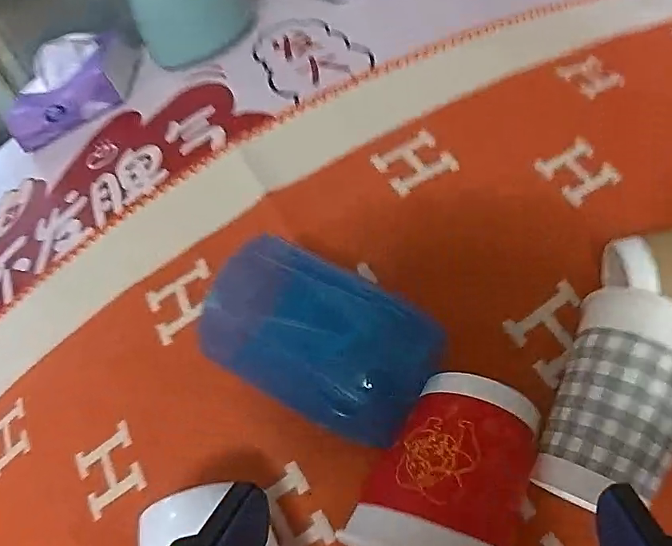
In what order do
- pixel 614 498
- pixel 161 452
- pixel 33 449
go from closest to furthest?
pixel 614 498 < pixel 161 452 < pixel 33 449

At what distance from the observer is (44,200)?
0.43 metres

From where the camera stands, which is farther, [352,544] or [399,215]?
[399,215]

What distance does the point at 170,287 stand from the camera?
320 millimetres

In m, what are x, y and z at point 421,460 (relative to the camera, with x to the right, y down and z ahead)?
(0.030, 0.069, 0.170)

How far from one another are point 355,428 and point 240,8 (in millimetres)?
458

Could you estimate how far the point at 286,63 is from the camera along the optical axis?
43.9 cm

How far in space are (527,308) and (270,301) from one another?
0.456 ft

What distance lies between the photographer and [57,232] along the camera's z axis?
0.39 meters

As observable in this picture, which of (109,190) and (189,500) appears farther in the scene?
(109,190)

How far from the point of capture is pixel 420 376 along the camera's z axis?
0.677 ft

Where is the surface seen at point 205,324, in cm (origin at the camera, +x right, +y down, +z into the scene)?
(-6.3, 2.3, 23.2)

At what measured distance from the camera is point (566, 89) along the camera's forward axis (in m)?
0.35

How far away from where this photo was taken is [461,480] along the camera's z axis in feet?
0.53

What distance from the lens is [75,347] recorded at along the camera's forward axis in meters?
0.32

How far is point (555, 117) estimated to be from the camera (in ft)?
1.08

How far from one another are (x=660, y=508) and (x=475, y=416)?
11.9 centimetres

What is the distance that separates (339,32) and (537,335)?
1.186 feet

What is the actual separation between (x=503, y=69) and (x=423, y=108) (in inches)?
3.28

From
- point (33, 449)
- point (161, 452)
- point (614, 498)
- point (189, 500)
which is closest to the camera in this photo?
point (614, 498)

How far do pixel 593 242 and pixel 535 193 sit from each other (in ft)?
0.17

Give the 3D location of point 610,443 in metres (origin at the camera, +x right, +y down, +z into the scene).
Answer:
(0.103, 0.063, 0.157)

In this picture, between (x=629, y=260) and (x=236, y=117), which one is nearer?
(x=629, y=260)
